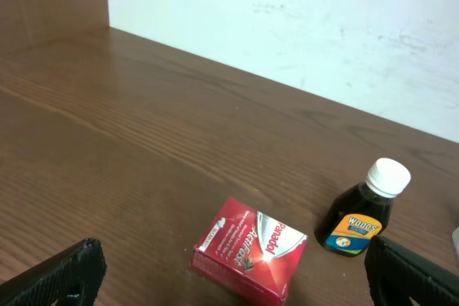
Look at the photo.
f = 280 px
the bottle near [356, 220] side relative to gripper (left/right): Right
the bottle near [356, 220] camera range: 260mm
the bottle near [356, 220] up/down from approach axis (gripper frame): Down 98mm
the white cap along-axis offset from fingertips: 128mm
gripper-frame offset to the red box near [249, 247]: Right 19mm / down 108mm / forward 111mm
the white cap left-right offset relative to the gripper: Right 135mm
